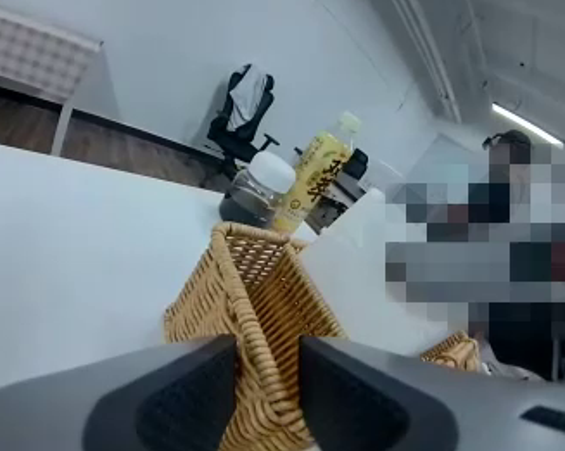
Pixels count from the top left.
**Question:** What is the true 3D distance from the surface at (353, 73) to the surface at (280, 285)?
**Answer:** Roughly 360.5 centimeters in a straight line.

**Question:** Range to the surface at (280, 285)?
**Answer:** Depth: 18.3 centimeters.

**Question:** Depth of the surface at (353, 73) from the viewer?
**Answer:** Roughly 302.8 centimeters from the viewpoint.

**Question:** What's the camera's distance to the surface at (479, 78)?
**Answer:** Looks like 374.9 centimeters.

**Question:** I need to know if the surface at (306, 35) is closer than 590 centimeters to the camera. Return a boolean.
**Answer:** true

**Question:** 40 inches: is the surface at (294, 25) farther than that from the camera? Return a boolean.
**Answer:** true

